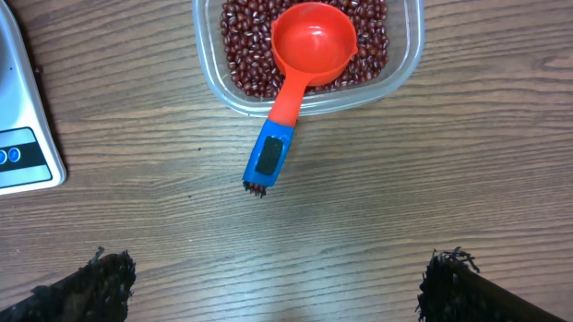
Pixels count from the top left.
Q1. Distance of the spot at <278, 165> from the lens?
A1. 20.8 cm

Q2. Checking: how far is the spot at <454, 199> from my camera right now?
A2. 30.3 cm

Q3. What's the z-distance of the spot at <64, 295> from the camera?
A3. 6.5 cm

Q4. Where along the depth axis is the spot at <31, 237>, counting from the camera?
A4. 32.2 cm

Q5. What distance separates the spot at <372, 138> from the camera?
A5. 29.4 cm

Q6. How far do you reckon the spot at <479, 260> is from the spot at <64, 295>?
A6. 36.1 cm

